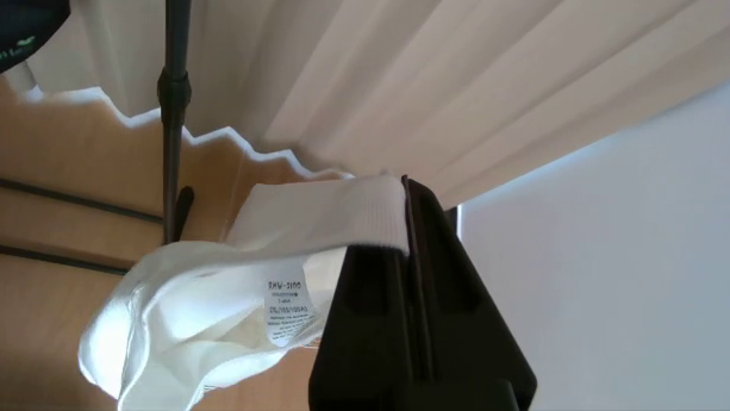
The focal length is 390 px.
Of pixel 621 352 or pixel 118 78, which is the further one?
pixel 118 78

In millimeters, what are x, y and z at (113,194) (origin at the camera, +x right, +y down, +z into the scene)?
(-740, -31, 1136)

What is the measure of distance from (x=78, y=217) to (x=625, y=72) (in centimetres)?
144.2

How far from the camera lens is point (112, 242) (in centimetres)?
109.6

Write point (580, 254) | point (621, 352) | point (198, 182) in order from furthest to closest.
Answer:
point (198, 182) → point (580, 254) → point (621, 352)

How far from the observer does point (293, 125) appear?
1.235 metres

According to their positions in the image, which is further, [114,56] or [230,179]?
[230,179]

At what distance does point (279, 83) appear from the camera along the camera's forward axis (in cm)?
106.0

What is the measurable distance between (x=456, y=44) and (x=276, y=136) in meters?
0.673

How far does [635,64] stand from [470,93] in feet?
1.157

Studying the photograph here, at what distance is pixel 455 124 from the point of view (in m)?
1.113

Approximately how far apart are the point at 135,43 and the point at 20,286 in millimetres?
680

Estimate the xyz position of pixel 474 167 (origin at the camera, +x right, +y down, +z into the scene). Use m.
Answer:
(0.373, -0.129, 1.307)

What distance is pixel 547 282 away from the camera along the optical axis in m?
1.095

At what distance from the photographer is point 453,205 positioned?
1579mm

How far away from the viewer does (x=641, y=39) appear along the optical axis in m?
0.761

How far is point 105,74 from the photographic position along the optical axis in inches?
41.77

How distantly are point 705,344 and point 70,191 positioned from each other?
156.8 centimetres

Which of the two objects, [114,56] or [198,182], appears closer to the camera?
[114,56]

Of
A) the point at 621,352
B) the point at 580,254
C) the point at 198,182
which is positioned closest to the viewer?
the point at 621,352

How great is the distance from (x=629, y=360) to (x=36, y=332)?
1423mm

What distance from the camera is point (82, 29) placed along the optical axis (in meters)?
0.909

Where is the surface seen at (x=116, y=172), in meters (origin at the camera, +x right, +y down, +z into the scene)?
(-0.748, -0.100, 1.160)
